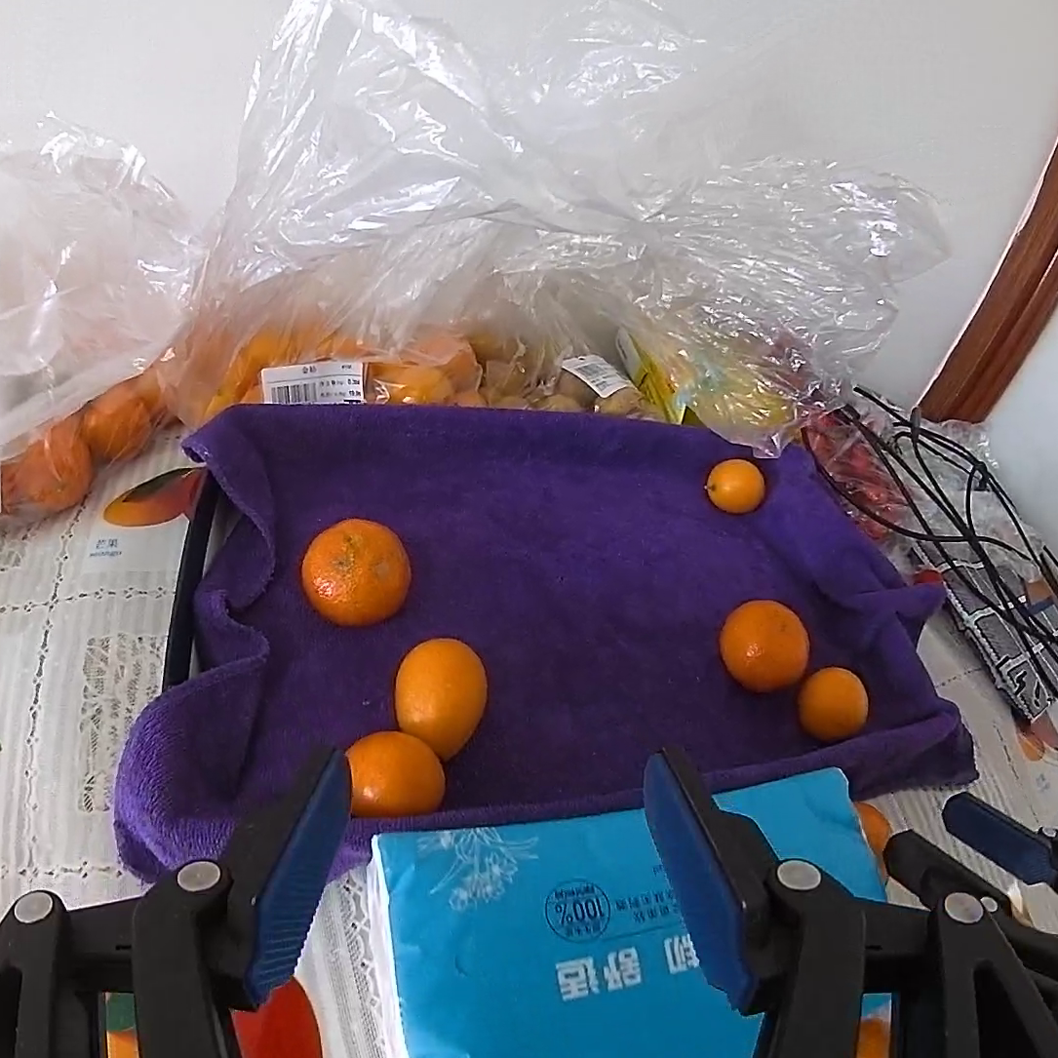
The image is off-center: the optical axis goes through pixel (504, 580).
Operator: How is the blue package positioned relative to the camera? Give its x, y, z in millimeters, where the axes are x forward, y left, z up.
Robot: [116, -12, -91]
